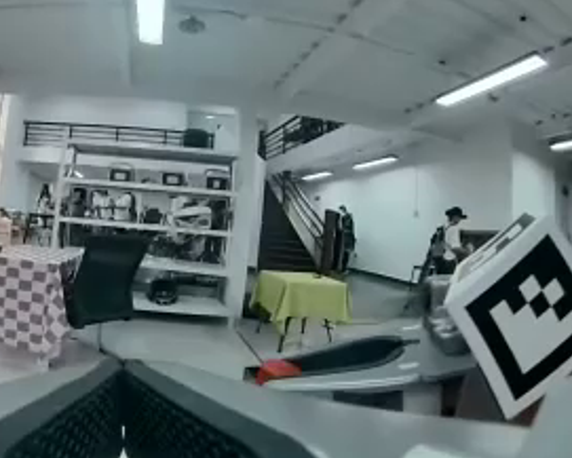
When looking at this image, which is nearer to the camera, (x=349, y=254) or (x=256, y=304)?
(x=256, y=304)

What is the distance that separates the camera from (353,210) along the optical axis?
686.7cm

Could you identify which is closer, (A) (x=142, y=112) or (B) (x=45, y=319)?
(B) (x=45, y=319)

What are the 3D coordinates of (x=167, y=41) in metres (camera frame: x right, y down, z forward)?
(-1.045, -1.950, 2.836)

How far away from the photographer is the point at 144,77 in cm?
352.5

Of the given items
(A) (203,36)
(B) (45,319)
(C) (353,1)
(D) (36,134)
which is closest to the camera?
(B) (45,319)

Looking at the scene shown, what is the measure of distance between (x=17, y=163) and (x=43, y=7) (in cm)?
357.8

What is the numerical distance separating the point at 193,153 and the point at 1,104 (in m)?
4.144

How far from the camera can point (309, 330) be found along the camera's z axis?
12.354ft

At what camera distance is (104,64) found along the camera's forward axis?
307.1 centimetres

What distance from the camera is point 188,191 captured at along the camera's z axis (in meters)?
3.297

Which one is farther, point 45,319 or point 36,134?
point 36,134

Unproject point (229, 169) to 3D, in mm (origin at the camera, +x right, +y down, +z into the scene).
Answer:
(-677, -741, 4002)

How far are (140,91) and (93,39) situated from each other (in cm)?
103.6

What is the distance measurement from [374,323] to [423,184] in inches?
110.45

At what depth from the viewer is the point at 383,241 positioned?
21.198 feet

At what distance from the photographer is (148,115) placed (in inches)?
198.43

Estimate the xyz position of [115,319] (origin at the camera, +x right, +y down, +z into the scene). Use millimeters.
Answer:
(-1040, 615, 1812)

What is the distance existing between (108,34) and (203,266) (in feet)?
8.993

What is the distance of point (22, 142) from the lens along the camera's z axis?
4.077 meters

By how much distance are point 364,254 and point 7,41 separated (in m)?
6.720

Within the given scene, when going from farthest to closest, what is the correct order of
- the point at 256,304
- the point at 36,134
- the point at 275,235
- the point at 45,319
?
the point at 275,235
the point at 36,134
the point at 256,304
the point at 45,319

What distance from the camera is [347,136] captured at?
591.3cm
